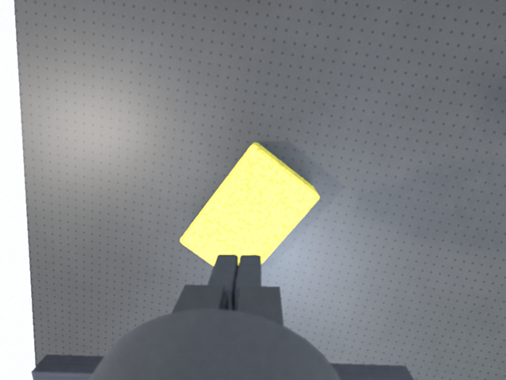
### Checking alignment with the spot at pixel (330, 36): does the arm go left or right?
Right.

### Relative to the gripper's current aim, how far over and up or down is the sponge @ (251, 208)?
0.2 centimeters to the right and 0.3 centimeters up.

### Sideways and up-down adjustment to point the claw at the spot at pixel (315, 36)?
5.0 centimeters to the right and 13.1 centimeters up.

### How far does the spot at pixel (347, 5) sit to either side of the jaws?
7.2 centimeters to the right.

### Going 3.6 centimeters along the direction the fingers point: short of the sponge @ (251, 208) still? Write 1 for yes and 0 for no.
1

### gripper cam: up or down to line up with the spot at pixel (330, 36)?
Up.

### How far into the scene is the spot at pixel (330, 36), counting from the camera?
20.5 centimeters.

